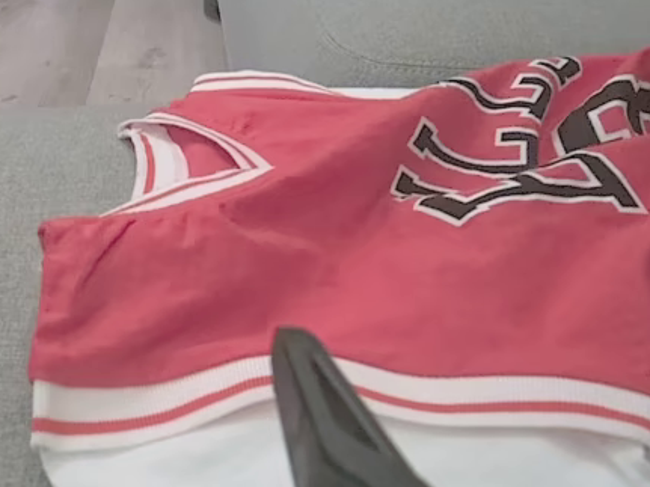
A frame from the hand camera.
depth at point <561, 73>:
34.9 cm.
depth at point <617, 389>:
20.4 cm.
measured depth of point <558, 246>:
24.7 cm.
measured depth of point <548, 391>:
20.3 cm.
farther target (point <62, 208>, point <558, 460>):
Point <62, 208>.
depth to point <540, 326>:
22.6 cm.
